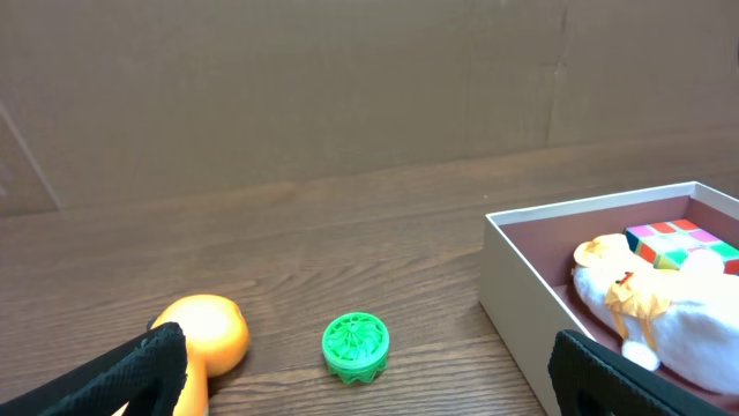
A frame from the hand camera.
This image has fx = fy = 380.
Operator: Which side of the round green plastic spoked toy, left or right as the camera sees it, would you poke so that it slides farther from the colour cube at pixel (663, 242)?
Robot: Right
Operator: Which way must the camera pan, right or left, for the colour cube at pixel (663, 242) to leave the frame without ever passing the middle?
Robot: Left
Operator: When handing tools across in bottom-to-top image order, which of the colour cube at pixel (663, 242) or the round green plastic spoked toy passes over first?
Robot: The round green plastic spoked toy
